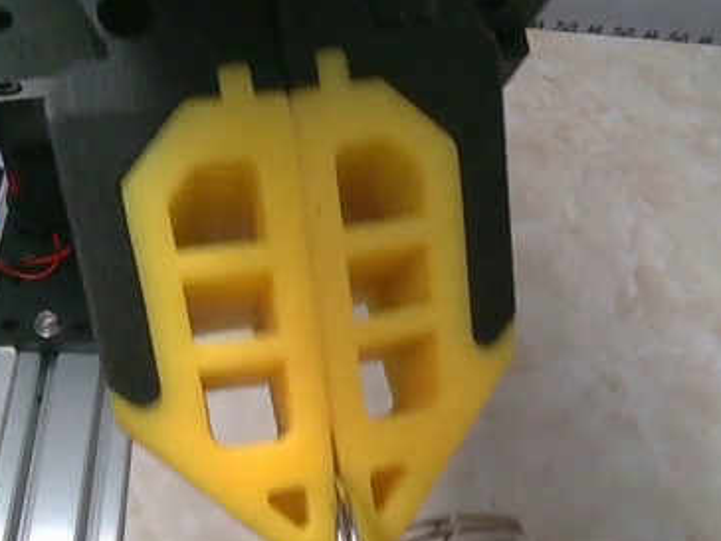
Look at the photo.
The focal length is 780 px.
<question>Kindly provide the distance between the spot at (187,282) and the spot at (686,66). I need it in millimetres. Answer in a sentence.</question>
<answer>As the crow flies, the spot at (187,282) to the spot at (686,66) is 691 millimetres.</answer>
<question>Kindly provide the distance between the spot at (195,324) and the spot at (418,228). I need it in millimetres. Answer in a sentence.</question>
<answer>As the crow flies, the spot at (195,324) to the spot at (418,228) is 31 millimetres.</answer>
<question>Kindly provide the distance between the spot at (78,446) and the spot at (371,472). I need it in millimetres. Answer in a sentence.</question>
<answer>As the crow flies, the spot at (78,446) to the spot at (371,472) is 306 millimetres.</answer>
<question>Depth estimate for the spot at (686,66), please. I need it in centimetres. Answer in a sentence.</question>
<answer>The camera sees the spot at (686,66) at a depth of 68.5 centimetres.</answer>
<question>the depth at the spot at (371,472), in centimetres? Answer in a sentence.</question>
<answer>The distance from the camera to the spot at (371,472) is 9.7 centimetres.</answer>
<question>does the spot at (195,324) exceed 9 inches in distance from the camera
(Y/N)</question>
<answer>N.</answer>
